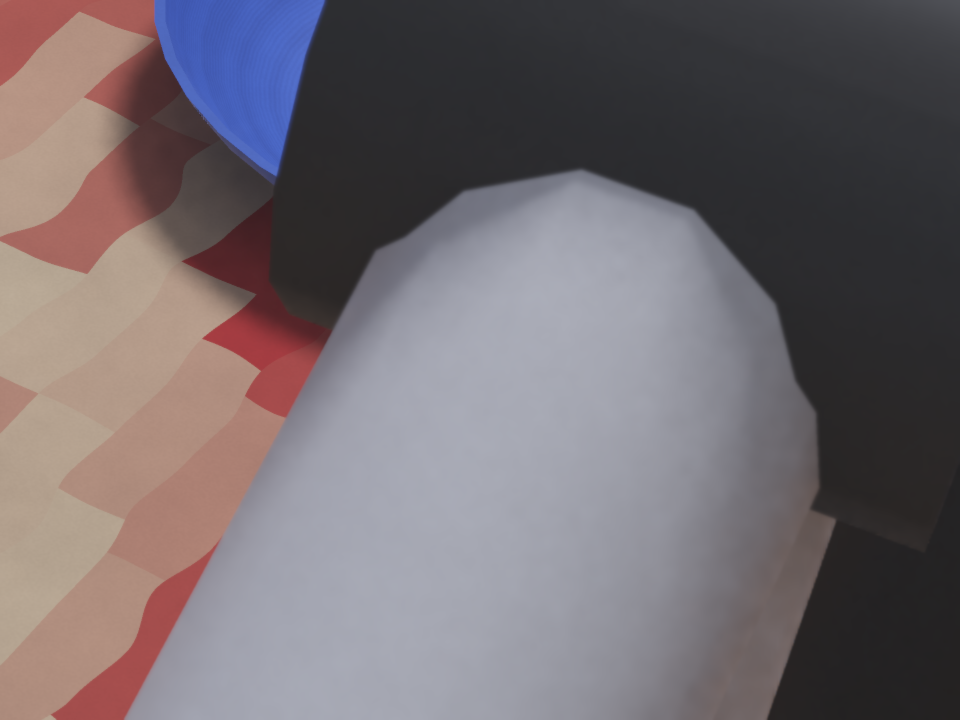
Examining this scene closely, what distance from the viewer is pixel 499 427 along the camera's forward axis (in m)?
0.31

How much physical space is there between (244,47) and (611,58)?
1.881 feet

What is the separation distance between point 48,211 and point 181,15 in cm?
6.9

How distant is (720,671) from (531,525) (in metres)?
0.03

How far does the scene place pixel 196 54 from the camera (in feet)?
2.82

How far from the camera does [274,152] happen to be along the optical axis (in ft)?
2.80

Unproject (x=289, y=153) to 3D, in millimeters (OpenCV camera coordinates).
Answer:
(-20, -21, 328)

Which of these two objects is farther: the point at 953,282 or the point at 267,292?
the point at 267,292

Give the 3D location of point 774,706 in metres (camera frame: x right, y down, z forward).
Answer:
(0.048, 0.056, 0.515)

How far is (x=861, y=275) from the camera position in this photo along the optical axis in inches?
12.37

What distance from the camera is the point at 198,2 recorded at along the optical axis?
2.869ft

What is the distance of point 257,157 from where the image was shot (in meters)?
0.81

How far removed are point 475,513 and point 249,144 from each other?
21.56 inches

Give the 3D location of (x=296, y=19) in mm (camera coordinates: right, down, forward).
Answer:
(-52, -97, 903)

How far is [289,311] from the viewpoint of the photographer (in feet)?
1.17

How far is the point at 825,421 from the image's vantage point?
1.063ft

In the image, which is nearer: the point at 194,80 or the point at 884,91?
the point at 884,91

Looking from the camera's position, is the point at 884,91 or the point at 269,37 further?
the point at 269,37

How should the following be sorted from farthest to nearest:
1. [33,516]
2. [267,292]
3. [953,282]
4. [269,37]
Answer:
[269,37], [267,292], [33,516], [953,282]

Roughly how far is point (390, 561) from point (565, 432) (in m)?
0.02

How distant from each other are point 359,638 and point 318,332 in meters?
0.52

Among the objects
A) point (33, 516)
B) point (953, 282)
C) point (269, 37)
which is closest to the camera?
point (953, 282)

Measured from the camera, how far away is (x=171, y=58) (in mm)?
835
